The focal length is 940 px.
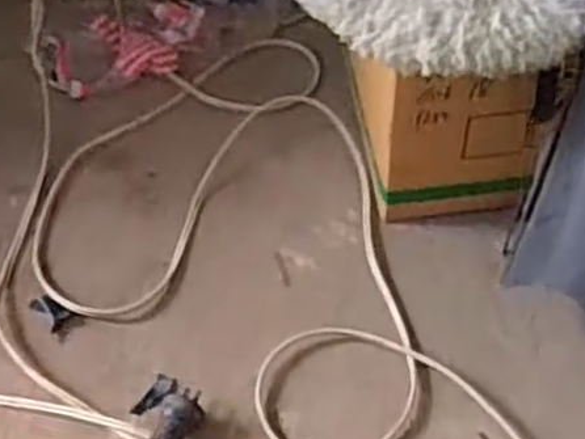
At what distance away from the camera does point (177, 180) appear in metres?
0.909

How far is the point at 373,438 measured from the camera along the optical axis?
76.9 centimetres

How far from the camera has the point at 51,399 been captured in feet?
2.595

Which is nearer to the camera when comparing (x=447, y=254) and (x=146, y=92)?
(x=447, y=254)

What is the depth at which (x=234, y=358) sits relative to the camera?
0.812 metres

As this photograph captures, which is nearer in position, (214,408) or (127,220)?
(214,408)

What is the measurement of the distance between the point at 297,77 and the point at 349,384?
1.146 ft

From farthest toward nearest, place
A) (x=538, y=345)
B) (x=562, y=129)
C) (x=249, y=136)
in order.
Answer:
(x=249, y=136)
(x=538, y=345)
(x=562, y=129)

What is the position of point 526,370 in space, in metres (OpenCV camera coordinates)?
(0.201, 0.130, 0.798)

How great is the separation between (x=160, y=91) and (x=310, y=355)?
0.328 metres

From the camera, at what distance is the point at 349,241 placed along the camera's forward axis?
0.866 meters

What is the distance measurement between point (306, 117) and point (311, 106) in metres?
0.015

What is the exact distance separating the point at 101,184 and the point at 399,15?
0.375 meters

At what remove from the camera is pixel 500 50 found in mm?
657

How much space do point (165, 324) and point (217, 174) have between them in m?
0.160

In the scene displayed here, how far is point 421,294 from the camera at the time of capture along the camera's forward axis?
2.744 feet

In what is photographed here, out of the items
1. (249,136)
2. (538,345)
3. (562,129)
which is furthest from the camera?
(249,136)

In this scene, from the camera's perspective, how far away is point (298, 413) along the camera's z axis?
30.86 inches

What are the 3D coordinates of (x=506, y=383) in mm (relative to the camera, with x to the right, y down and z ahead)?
(182, 139, 789)

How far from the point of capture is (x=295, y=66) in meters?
0.992

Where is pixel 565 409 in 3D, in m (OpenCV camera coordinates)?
(0.231, 0.161, 0.781)

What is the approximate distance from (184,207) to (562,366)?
1.231ft

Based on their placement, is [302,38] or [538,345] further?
[302,38]
